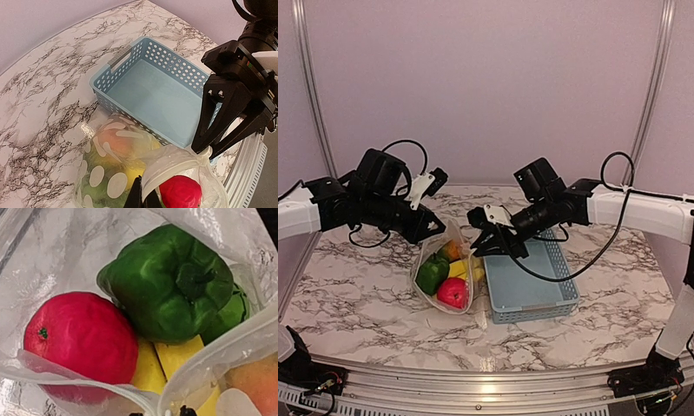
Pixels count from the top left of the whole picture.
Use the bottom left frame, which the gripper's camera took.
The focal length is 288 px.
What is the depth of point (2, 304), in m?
0.285
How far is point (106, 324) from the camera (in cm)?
16.4
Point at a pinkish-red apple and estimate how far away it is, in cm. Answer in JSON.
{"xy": [81, 335], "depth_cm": 15.4}
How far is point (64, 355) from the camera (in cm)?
14.9
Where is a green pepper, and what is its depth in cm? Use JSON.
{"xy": [170, 282], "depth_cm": 16.2}
